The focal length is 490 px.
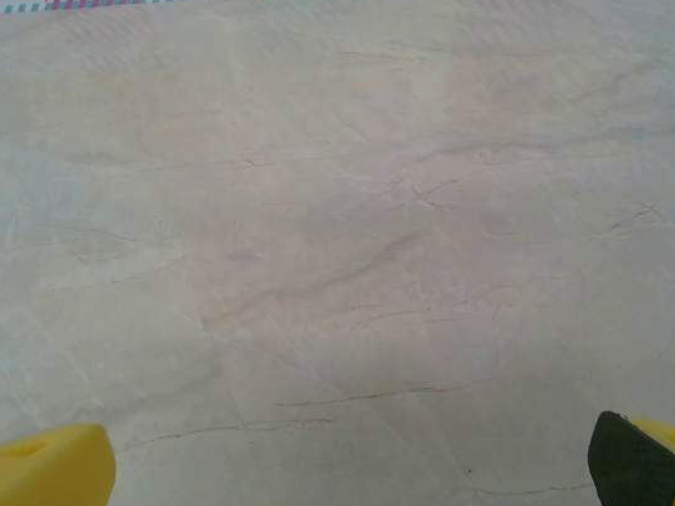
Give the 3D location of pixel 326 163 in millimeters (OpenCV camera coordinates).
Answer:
(-5, -44, 243)

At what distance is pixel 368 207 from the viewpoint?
0.727 feet

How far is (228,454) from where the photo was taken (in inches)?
6.22

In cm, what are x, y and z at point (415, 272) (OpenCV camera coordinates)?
(3.2, 0.8, 19.6)

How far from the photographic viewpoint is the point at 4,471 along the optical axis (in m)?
0.071

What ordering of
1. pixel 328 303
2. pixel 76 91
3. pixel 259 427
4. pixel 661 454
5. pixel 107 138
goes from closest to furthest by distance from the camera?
1. pixel 661 454
2. pixel 259 427
3. pixel 328 303
4. pixel 107 138
5. pixel 76 91

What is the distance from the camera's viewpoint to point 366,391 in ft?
0.546

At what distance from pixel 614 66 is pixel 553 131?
0.233 ft

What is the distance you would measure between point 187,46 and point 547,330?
0.957 ft

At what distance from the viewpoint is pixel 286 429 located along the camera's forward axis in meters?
0.161

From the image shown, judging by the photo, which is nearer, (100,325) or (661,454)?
(661,454)

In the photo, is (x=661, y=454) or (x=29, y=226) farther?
(x=29, y=226)

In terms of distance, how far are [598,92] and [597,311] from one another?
0.141 metres

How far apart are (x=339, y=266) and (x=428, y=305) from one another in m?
0.040

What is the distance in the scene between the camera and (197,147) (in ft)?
0.860

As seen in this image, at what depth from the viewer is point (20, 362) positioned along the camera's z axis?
0.189 meters

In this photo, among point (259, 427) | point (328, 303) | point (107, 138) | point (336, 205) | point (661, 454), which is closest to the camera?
point (661, 454)

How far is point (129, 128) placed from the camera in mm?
280

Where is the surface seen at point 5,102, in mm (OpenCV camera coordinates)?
(-210, -95, 312)

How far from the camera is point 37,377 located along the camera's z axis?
0.603ft

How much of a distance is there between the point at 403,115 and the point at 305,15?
138mm

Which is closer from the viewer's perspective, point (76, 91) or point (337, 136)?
point (337, 136)

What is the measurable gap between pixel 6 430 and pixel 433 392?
15.0 centimetres
